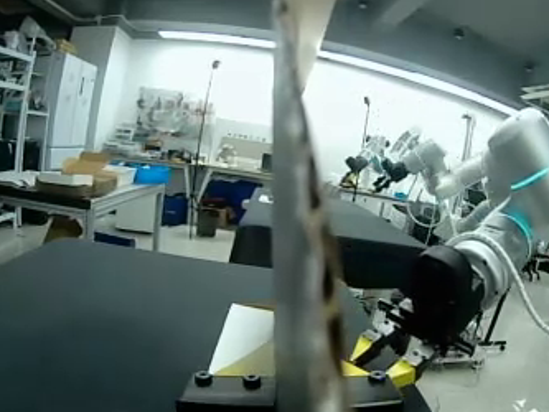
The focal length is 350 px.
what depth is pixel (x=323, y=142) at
About 4.67 m

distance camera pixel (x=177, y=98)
About 4.60 m

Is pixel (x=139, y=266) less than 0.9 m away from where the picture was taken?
Yes

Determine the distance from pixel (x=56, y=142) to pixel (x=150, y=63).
About 1.97 m

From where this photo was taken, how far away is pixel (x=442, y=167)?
About 1.35 m

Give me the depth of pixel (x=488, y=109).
About 4.77 m

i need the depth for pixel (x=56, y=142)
About 3.24 m

